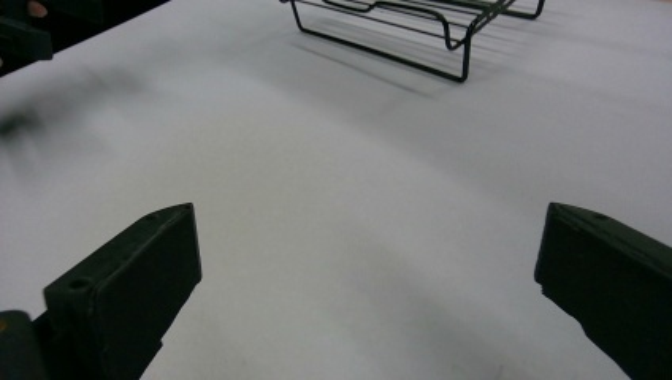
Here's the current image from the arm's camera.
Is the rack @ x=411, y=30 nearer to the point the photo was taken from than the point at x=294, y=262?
no

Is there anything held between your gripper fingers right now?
No, nothing.

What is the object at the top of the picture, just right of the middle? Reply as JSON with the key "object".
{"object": "black wire rack"}

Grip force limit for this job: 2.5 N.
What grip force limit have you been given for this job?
The grip force limit is 2.5 N.

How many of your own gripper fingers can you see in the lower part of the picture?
I can see two gripper fingers.

